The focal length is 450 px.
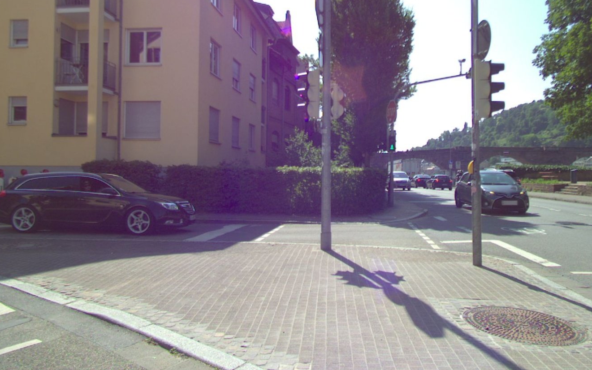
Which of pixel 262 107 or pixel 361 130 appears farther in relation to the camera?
pixel 262 107

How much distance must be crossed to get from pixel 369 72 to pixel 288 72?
43.4 ft

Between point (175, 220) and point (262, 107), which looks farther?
point (262, 107)

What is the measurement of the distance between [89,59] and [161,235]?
29.0 ft

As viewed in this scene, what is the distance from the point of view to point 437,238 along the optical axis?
32.9 ft

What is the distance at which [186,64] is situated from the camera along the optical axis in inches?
668

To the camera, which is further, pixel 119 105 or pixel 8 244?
pixel 119 105

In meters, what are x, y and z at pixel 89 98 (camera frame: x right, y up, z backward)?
(-7.38, 3.02, -16.16)

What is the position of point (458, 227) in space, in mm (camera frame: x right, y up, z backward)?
(4414, -1111, -12056)

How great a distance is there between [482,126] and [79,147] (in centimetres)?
1424

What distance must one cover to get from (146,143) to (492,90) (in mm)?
13921

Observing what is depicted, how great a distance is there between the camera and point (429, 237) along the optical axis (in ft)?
33.4

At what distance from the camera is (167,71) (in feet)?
56.1

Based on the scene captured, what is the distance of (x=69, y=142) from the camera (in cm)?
1630

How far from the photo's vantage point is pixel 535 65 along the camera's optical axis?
31.3 metres

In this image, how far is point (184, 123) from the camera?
1705cm

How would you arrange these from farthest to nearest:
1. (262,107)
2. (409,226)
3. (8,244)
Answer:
(262,107), (409,226), (8,244)

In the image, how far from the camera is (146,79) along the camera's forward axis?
1724cm

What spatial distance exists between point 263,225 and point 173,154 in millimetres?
5581

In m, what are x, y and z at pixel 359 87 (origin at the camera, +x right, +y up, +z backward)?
(2.72, 4.09, -18.97)

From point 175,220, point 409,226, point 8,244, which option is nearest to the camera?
point 8,244

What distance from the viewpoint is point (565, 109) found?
32.8 meters

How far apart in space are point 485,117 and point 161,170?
485 inches
